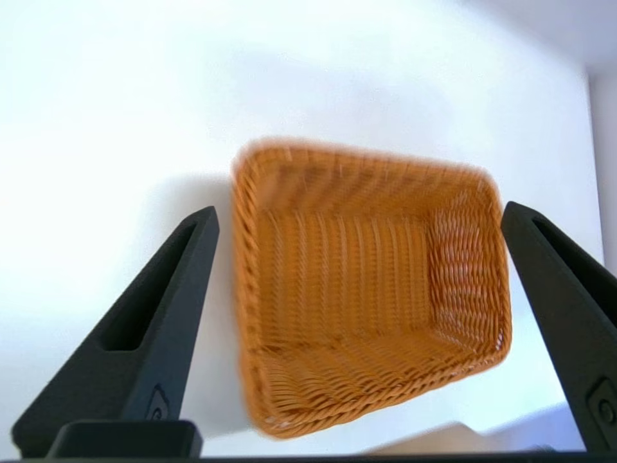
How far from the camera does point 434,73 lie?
0.56 m

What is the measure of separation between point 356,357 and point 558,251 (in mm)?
297

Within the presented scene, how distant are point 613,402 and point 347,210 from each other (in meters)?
0.34

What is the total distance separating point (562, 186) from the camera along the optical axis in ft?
2.32

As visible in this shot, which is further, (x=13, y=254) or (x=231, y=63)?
(x=231, y=63)

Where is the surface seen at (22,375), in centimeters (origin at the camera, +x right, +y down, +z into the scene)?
(-18.5, 9.4, 27.8)

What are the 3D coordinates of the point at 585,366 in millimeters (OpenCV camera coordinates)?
(58, 28, 83)

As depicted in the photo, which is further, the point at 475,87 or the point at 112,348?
the point at 475,87

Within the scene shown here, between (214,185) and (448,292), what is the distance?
271mm

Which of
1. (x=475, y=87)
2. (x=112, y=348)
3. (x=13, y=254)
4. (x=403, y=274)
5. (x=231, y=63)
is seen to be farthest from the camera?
(x=475, y=87)

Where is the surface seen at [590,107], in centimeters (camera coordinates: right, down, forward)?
(56.9, -25.0, 79.7)

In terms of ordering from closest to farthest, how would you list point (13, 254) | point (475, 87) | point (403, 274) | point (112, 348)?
point (112, 348)
point (13, 254)
point (403, 274)
point (475, 87)

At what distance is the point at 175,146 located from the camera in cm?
35.4

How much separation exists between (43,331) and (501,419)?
536mm

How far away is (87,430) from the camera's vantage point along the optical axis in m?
0.06

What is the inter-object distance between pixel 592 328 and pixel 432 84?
20.74 inches

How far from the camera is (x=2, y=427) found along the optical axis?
269 millimetres

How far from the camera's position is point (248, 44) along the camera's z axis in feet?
1.33

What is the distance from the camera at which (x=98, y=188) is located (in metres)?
0.32

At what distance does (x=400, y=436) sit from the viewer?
1.436ft

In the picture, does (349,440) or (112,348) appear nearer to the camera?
(112,348)

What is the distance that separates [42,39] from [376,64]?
1.101 feet

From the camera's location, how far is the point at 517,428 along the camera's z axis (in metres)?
0.55
